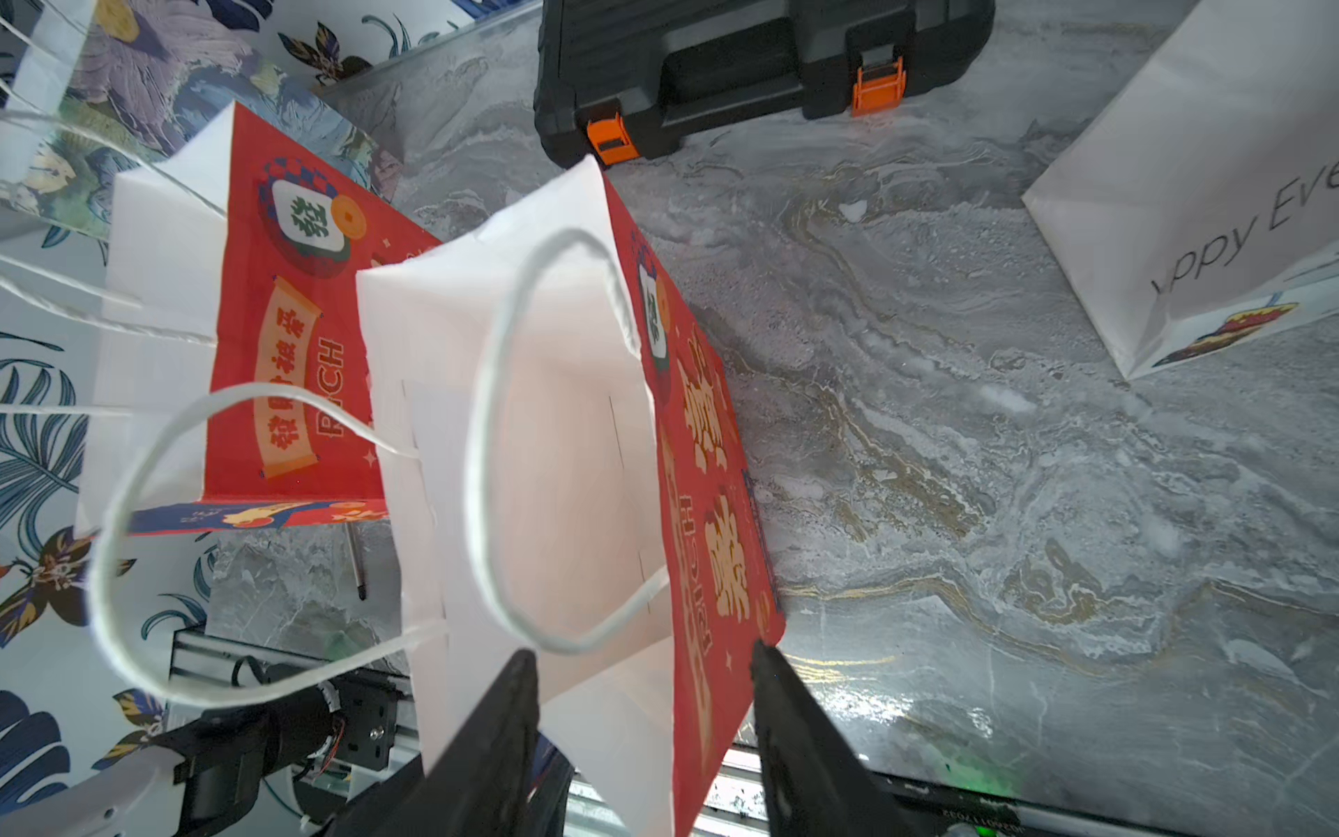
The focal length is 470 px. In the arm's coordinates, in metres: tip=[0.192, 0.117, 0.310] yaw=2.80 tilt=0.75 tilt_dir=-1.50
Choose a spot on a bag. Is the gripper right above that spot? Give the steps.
Bag: pixel (1188, 204)
Going straight down, the gripper lands at: (783, 562)
Error right in the image ≈ 0.229 m
Error up in the image ≈ 0.188 m
Image right, in the arm's axes = (cos(yaw), sin(yaw)) = (cos(2.80), sin(2.80)) = (-0.942, 0.335)
Image up, in the arm's axes = (-sin(yaw), cos(yaw)) = (-0.335, -0.942)
Move = error right × image right + error up × image up = 0.229 × (-0.942, 0.335) + 0.188 × (-0.335, -0.942) = (-0.279, -0.100) m
Goal = tip + move = (0.192, 0.117) + (-0.279, -0.100) = (-0.087, 0.017) m
Length of the move = √((-0.279)² + (-0.100)²) = 0.296 m
Lined up (within 0.02 m)? 0.296 ≥ 0.02, so no
